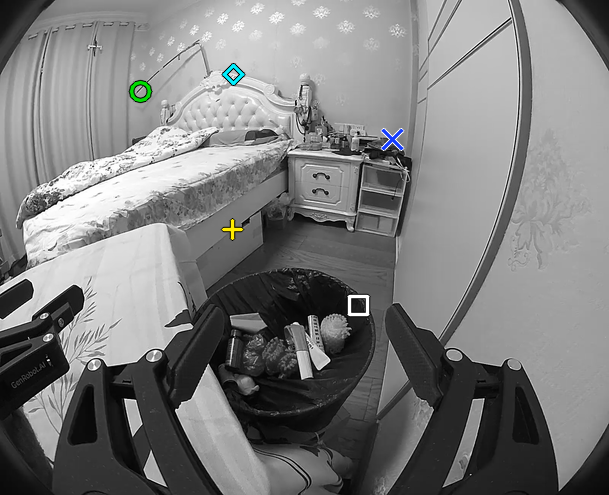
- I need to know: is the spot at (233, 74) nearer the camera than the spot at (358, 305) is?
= No
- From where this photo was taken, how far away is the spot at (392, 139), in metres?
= 1.70
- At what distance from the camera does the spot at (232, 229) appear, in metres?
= 1.21
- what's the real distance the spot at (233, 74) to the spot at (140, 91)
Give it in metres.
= 1.63
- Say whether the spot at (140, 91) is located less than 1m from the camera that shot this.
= No
